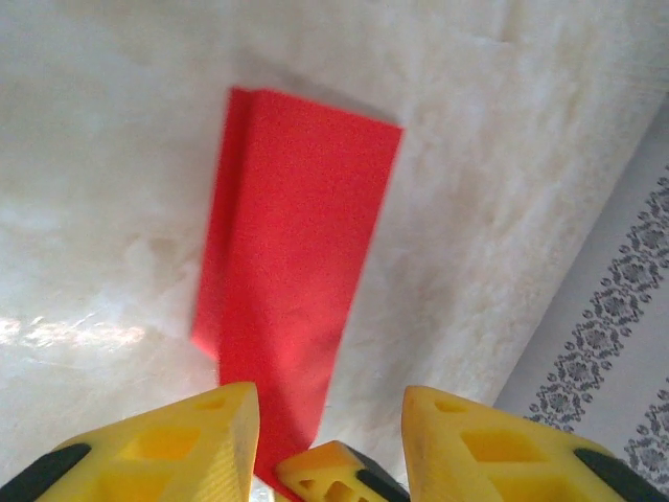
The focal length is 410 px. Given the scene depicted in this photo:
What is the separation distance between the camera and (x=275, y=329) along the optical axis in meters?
0.194

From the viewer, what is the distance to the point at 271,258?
17.5 cm

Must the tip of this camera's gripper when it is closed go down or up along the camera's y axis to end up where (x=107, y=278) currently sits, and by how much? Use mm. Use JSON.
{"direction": "up", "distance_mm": 26}

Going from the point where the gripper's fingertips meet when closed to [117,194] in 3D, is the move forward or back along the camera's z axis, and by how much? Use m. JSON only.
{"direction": "forward", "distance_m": 0.030}

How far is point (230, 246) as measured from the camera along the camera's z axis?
159 mm

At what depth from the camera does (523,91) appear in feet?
0.919

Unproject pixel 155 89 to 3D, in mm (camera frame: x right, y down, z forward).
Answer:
(-50, -48, 119)

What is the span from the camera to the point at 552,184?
1.324 feet

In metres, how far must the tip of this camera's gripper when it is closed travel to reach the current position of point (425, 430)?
0.027

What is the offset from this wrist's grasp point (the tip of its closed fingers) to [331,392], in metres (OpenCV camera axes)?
(0.002, 0.056, 0.174)

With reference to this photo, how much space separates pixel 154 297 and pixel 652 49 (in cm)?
57.5

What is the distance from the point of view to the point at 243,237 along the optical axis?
0.160 metres

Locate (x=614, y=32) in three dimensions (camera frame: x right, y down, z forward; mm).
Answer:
(248, -192, 352)

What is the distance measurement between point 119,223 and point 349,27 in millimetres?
111

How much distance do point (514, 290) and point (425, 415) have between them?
43.8cm

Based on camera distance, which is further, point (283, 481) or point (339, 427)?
point (339, 427)

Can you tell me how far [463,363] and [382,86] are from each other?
13.61 inches

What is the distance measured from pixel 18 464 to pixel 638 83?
626 mm

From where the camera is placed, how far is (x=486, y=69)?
0.237m

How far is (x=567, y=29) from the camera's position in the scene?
0.287 metres

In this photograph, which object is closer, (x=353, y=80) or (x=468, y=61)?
(x=353, y=80)

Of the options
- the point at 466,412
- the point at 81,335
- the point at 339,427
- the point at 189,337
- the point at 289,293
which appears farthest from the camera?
the point at 339,427

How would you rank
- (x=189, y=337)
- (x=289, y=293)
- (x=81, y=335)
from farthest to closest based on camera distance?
1. (x=289, y=293)
2. (x=189, y=337)
3. (x=81, y=335)

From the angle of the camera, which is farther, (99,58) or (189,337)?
(189,337)

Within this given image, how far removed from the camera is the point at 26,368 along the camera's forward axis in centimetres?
12.6

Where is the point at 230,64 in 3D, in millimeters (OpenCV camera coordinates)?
(-31, -61, 132)

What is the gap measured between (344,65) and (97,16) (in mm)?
90
